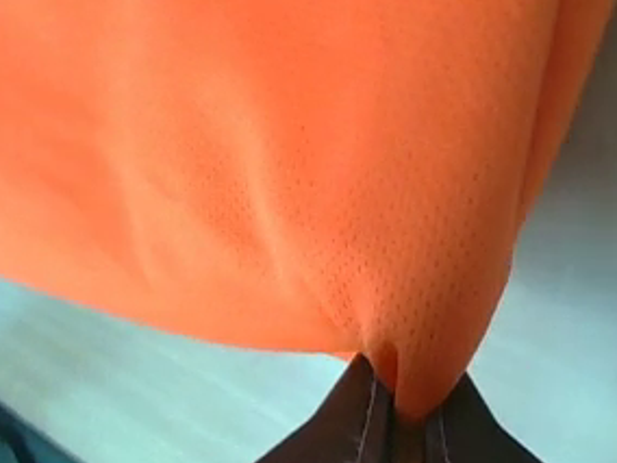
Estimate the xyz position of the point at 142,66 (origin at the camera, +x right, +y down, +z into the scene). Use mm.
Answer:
(-31, -31, 170)

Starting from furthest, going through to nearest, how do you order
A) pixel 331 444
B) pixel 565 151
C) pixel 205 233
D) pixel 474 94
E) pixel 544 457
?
pixel 544 457 > pixel 205 233 > pixel 565 151 > pixel 474 94 > pixel 331 444

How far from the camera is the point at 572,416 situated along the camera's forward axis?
174mm

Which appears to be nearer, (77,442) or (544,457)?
(544,457)

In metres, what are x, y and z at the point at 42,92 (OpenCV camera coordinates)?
(-0.056, -0.029, 0.190)

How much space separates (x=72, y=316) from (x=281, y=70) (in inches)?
9.30

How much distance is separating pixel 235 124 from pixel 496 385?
83 millimetres

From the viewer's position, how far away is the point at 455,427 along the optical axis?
3.99 inches

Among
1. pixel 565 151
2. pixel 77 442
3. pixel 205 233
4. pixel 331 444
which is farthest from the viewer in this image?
pixel 77 442

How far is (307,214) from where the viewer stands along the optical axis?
138mm

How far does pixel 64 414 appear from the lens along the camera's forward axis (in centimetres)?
43.7

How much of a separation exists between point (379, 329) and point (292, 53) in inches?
2.00

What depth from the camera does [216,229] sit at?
6.35 inches

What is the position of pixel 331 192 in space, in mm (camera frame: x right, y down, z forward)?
(4, -6, 135)

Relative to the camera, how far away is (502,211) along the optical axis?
0.120m

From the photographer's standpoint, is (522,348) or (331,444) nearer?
(331,444)

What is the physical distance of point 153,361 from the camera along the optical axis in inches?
12.68

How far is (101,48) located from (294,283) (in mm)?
67

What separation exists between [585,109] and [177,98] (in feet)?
0.247

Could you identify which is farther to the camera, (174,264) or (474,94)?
(174,264)

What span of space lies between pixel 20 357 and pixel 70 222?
27.3cm

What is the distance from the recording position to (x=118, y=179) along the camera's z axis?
0.590 ft

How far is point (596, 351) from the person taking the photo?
0.159 metres
